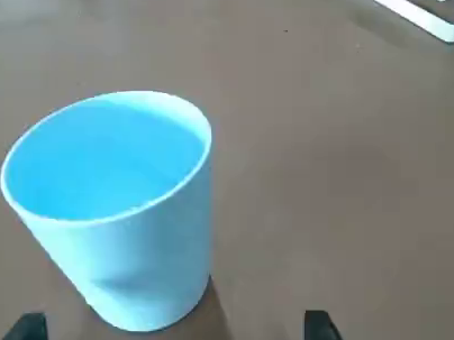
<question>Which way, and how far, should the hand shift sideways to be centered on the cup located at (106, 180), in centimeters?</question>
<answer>3.6 to the left</answer>
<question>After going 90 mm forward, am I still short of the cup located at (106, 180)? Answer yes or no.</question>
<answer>No.</answer>
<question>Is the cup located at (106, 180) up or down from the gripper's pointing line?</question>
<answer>up</answer>
